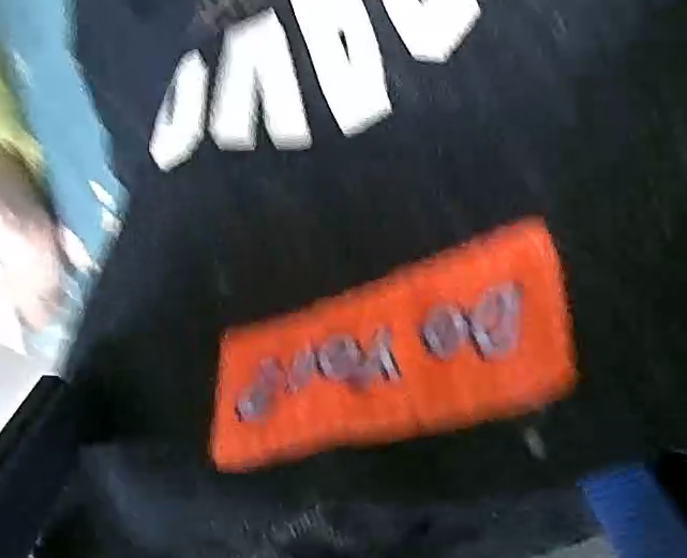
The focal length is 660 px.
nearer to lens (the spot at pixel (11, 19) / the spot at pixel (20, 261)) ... the spot at pixel (11, 19)
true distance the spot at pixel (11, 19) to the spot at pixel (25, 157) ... 22 centimetres
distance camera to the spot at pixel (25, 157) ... 83 centimetres
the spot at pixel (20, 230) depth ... 83 centimetres
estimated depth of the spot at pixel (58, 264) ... 96 centimetres
